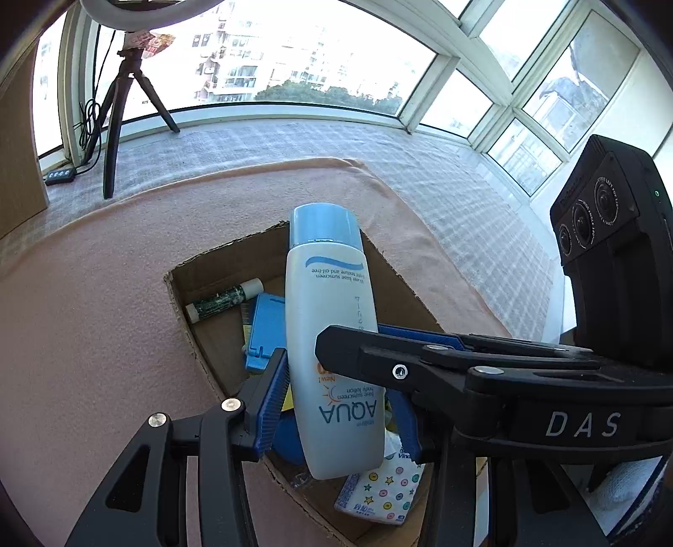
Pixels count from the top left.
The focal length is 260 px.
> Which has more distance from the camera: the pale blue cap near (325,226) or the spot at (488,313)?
Between the spot at (488,313) and the pale blue cap near (325,226), the one lying at greater depth is the spot at (488,313).
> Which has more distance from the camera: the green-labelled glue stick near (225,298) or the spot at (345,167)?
Between the spot at (345,167) and the green-labelled glue stick near (225,298), the one lying at greater depth is the spot at (345,167).
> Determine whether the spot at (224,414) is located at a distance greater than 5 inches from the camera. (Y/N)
N
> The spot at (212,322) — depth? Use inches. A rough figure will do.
Along the camera's viewing axis, the spot at (212,322) is 8 inches out.
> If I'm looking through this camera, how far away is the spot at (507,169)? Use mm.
The spot at (507,169) appears at a camera distance of 1142 millimeters.
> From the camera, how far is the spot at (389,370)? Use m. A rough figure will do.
The spot at (389,370) has a depth from the camera of 0.08 meters.
